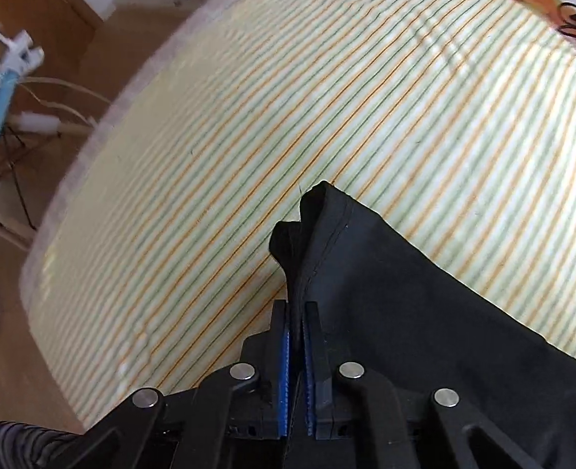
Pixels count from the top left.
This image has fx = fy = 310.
Determine whether point [178, 337] or the pants at pixel [413, 316] is closer to the camera.
A: the pants at pixel [413, 316]
B: point [178, 337]
A
Determine whether the bed at pixel [338, 116] or point [531, 347] is closer to the camera.
A: point [531, 347]
B: the bed at pixel [338, 116]
A
Determine whether point [341, 137] or point [72, 334] is closer to the camera.
A: point [72, 334]
B: point [341, 137]
B
Point [260, 312] is how far from the camera?
A: 16 centimetres
B: 27 centimetres
C: 10 centimetres
A
Please report the distance between the lens and point [230, 277].
A: 9 centimetres
B: 17 centimetres
B
